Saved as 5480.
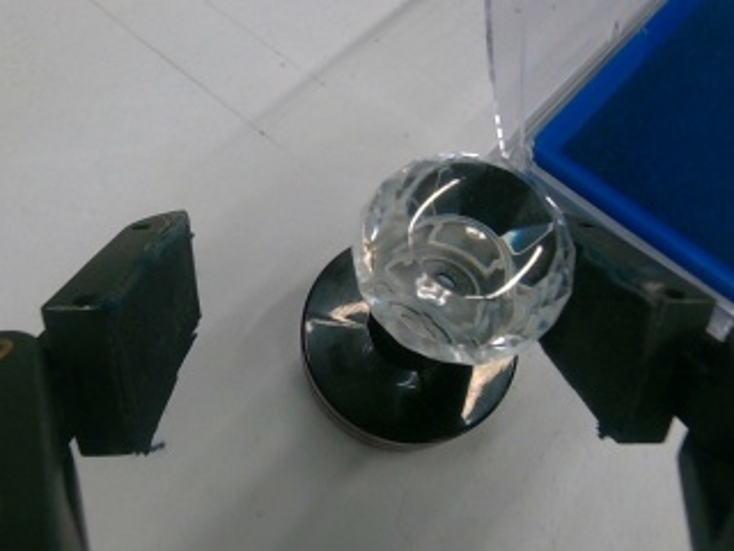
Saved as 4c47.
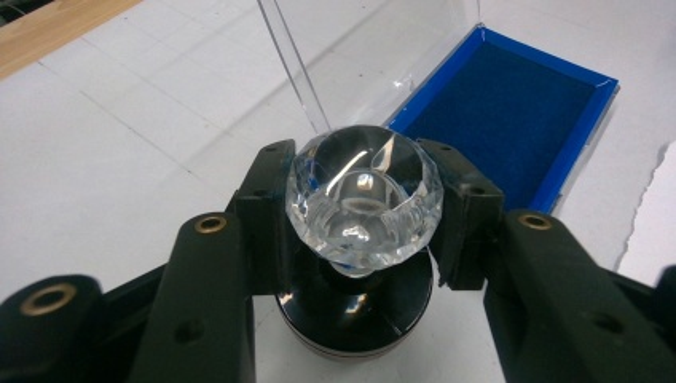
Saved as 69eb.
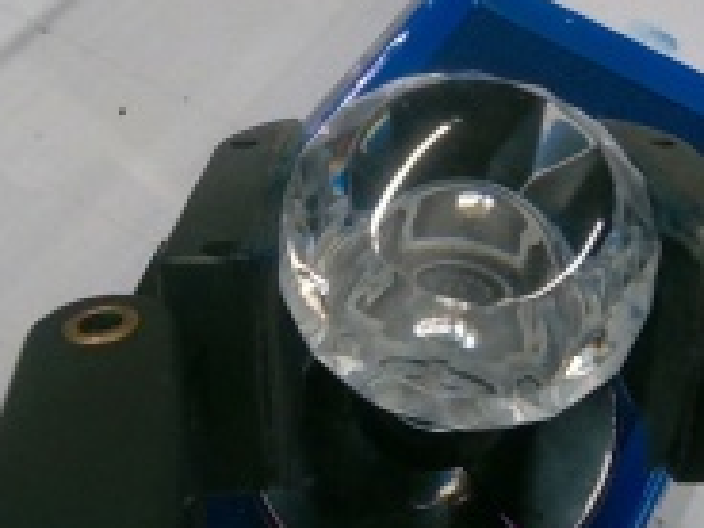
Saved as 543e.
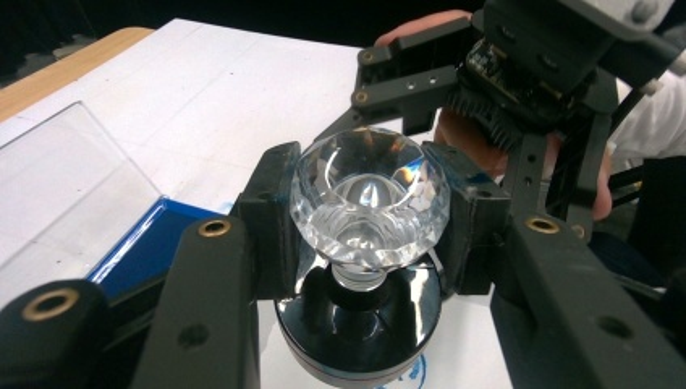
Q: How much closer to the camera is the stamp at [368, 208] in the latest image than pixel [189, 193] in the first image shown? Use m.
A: 0.075 m
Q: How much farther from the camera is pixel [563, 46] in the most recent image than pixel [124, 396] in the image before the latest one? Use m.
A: 0.057 m
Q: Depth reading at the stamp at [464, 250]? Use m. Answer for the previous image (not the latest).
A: 0.083 m
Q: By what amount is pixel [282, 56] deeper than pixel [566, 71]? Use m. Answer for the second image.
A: 0.034 m
